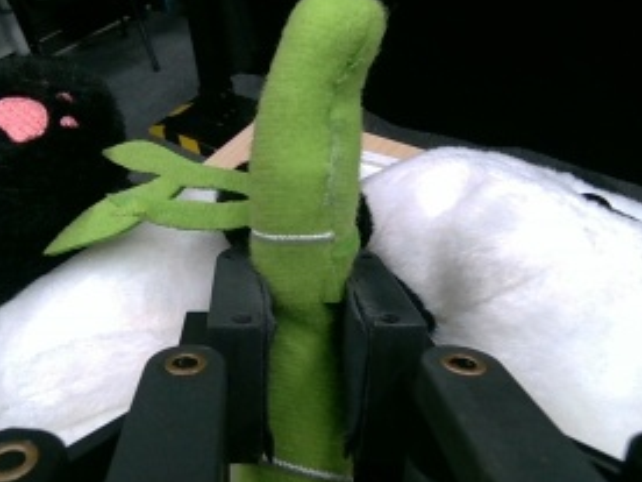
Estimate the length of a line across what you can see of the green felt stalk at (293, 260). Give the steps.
Physical span ≈ 1.7 cm
Opposite edges: (252, 258), (350, 265)
Span in pixels = √((350 − 252)² + (265 − 258)²) = 98 px
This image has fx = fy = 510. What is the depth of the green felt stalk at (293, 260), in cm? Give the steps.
Depth = focal length × physical span ÷ span in pixels = 510 × 1.7 ÷ 98 = 8.8 cm
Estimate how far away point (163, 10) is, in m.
2.69
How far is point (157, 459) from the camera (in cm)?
5.4
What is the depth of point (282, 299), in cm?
8.9
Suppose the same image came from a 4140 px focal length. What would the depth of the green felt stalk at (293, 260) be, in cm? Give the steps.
Depth = focal length × physical span ÷ span in pixels = 4140 × 1.7 ÷ 98 = 71.8 cm
